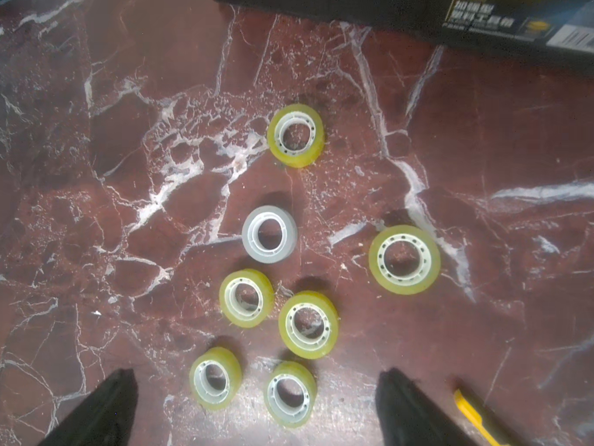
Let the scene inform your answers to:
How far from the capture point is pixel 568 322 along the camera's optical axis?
0.230m

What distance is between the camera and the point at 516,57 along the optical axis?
23.4 cm

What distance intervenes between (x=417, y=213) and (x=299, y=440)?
206mm

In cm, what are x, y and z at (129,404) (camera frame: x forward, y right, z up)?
(8.8, -5.4, -5.4)

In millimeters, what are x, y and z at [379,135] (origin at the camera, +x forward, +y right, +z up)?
(257, 67, 68)

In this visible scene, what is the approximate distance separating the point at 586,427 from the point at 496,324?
7.4 cm

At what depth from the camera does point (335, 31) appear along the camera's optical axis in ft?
0.874

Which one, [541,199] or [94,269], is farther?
[94,269]

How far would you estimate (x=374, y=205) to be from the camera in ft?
0.842

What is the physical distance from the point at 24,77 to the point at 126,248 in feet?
0.917

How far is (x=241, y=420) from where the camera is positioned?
0.273 meters

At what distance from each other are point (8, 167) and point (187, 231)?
0.966ft

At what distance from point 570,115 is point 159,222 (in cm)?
34.6

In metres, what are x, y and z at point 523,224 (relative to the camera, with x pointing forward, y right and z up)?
(0.237, 0.159, -0.001)

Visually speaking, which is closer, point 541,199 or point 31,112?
point 541,199

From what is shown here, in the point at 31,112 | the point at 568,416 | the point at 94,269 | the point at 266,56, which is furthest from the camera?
the point at 31,112

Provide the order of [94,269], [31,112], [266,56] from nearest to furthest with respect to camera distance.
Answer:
[266,56] → [94,269] → [31,112]

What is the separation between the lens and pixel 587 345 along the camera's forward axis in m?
0.228

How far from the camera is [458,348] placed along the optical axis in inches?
9.53

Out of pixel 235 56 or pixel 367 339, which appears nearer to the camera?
pixel 367 339

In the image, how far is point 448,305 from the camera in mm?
244

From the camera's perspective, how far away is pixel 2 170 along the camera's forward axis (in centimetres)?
34.6

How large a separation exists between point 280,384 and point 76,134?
0.349m
